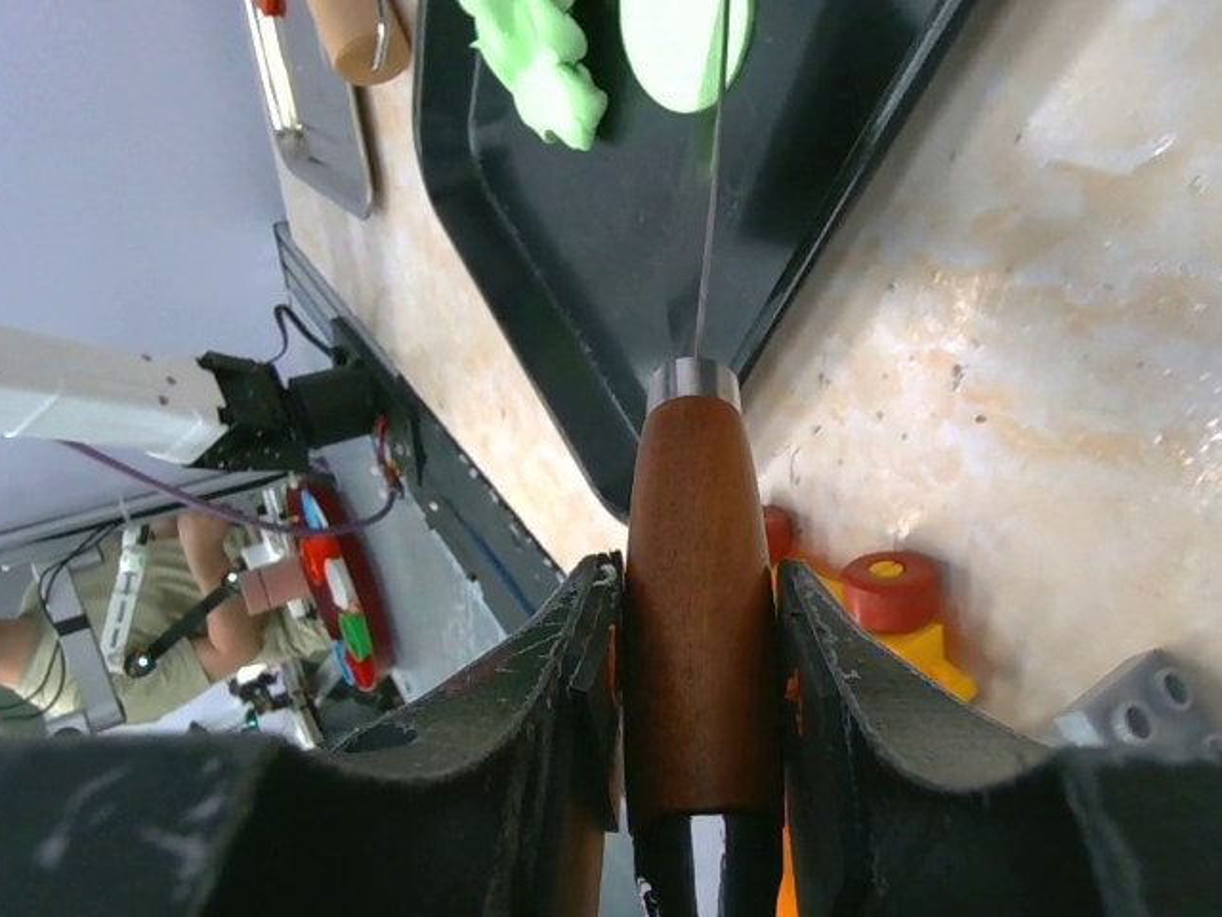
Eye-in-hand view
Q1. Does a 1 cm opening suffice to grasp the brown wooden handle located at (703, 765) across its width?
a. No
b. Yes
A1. a. No

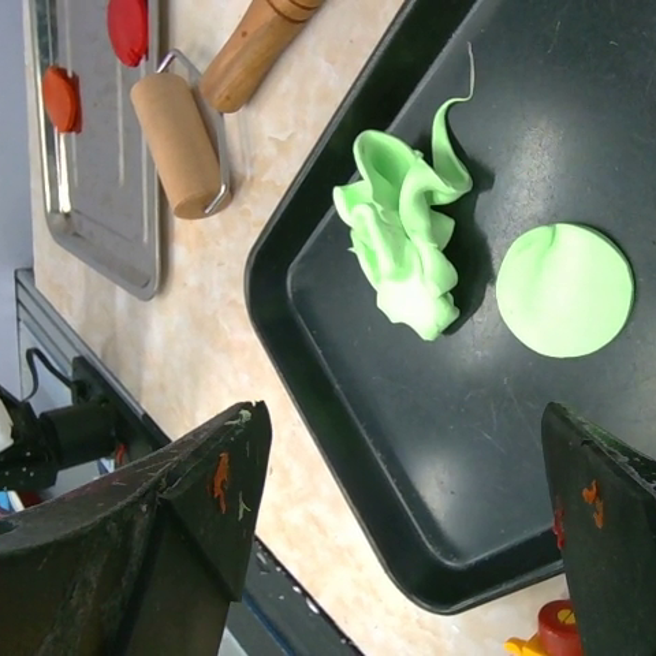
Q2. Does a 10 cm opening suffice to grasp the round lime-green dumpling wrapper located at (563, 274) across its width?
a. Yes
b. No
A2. a. Yes

